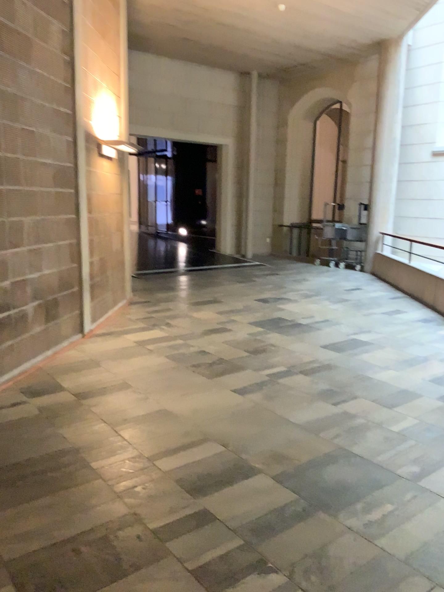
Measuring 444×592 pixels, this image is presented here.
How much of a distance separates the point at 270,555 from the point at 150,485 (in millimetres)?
783

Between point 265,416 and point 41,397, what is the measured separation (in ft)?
5.57

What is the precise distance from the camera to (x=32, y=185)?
427cm

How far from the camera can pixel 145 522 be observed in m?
2.33

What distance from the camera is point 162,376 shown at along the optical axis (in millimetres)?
4254

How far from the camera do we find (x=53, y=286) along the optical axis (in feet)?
15.6

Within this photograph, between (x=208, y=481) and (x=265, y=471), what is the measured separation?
340 mm

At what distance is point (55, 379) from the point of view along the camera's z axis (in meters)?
4.11

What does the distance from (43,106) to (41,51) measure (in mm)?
462

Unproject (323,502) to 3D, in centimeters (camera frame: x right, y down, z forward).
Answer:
(51, 105, 251)

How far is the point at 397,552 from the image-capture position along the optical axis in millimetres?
2168

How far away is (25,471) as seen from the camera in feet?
9.00

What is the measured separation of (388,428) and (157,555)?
1871 millimetres

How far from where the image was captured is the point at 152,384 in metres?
4.09

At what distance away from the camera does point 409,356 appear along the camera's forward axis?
4.87m

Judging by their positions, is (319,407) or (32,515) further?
(319,407)

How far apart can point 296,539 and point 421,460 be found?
3.61ft

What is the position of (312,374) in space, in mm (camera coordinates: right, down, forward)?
(786, 708, 4352)

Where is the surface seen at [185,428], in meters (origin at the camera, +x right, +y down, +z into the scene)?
(-0.25, 0.89, 3.31)
